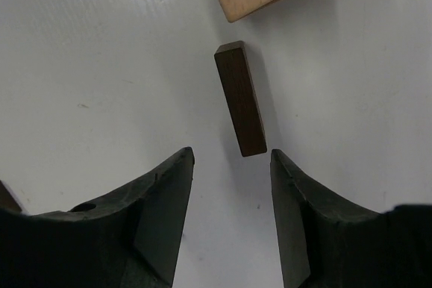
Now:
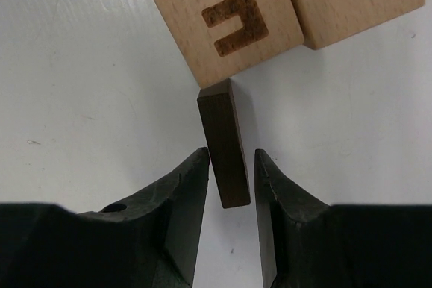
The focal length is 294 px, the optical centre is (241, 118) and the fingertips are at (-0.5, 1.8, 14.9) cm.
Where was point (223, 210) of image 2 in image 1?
[243, 159]
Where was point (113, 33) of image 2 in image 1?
[149, 4]
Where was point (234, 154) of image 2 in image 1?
[250, 105]
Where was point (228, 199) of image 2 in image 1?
[247, 147]
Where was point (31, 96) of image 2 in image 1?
[81, 64]
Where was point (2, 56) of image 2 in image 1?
[57, 29]
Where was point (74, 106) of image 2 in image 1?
[116, 71]
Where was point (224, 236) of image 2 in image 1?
[249, 190]
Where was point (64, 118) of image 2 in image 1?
[108, 82]
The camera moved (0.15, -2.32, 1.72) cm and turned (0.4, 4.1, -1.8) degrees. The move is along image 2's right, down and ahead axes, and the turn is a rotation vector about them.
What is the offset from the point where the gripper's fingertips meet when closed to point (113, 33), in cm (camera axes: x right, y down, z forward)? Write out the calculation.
Same point in image 1: (149, 4)
Lens distortion: small
Corrected for the turn = (149, 4) rotated by (-0.4, -4.1, 1.8) degrees = (129, 0)
Parallax in y = 0 - 33 = -33 px
Pixels from centre = 0 - 118 = -118 px
Depth = (focal length · move down - pixels from centre · move ahead) / parallax = (294 · (-2.32) - (-118) · 1.72) / (-33) = (-682.08 - (-202.96)) / (-33) = -479.12 / (-33) = 14.5 cm
Right of the camera = (x - centre x) · depth / focal length = (113 - 241) · 14.5 / 294 = -6.3 cm
Down from the camera = (y - centre y) · depth / focal length = (33 - 118) · 14.5 / 294 = -4.2 cm
Offset = (right, down, depth) - fingertips = (-6.3, -4.2, 14.5) - (-0.5, 1.8, 14.9) = (-5.8, -6.0, -0.4) cm
If I closed now, would that point be between the fingertips? no
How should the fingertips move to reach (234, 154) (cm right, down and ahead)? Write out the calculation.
Same point in image 1: (250, 105)
Lens distortion: small
Corrected for the turn = (250, 105) rotated by (-0.4, -4.1, 1.8) degrees = (229, 107)
Parallax in y = 107 - 154 = -47 px
Pixels from centre = 107 - 118 = -11 px
Depth = (focal length · move down - pixels from centre · move ahead) / parallax = (294 · (-2.32) - (-11) · 1.72) / (-47) = (-682.08 - (-18.92)) / (-47) = -663.16 / (-47) = 14.1 cm
Right of the camera = (x - centre x) · depth / focal length = (234 - 241) · 14.1 / 294 = -0.3 cm
Down from the camera = (y - centre y) · depth / focal length = (154 - 118) · 14.1 / 294 = 1.7 cm
Offset = (right, down, depth) - fingertips = (-0.3, 1.7, 14.1) - (-0.5, 1.8, 14.9) = (0.2, -0.1, -0.8) cm
If I closed now, would that point be between the fingertips? yes
